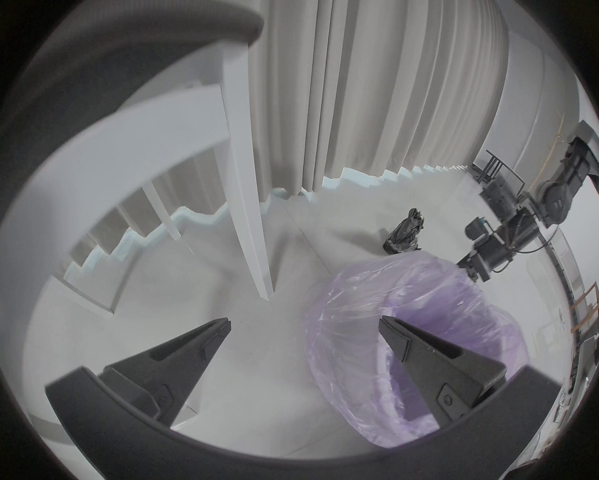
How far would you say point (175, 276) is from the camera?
0.383 metres

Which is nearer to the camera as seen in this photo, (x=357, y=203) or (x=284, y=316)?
(x=284, y=316)

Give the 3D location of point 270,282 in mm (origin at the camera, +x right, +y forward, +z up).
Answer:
(-60, 327, -86)

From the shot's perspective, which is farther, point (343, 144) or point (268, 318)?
point (343, 144)

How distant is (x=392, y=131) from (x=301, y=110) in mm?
468

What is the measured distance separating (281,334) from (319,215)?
1.344 feet

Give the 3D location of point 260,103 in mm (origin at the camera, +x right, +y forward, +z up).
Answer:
(-102, 344, 366)

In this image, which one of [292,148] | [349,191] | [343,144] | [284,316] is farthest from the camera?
[349,191]

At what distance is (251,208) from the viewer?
0.552 ft

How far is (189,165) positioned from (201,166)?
33 millimetres

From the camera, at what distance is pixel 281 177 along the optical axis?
0.573 meters

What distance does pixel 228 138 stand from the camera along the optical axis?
0.100 metres

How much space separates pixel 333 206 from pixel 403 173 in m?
0.710

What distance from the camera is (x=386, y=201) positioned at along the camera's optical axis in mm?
680

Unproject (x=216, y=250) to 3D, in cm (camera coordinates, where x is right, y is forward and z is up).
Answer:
(-24.9, 45.2, -2.8)

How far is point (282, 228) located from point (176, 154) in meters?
0.456

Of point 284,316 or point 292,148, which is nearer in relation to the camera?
point 284,316

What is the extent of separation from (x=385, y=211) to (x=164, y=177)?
0.847 metres

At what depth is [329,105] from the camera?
395 millimetres

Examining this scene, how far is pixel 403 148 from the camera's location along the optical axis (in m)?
0.702

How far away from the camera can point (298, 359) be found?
0.966 feet

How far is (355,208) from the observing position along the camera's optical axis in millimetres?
626

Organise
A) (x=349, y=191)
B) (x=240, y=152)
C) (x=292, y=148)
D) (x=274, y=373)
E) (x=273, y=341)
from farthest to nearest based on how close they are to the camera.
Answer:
(x=349, y=191)
(x=292, y=148)
(x=273, y=341)
(x=274, y=373)
(x=240, y=152)
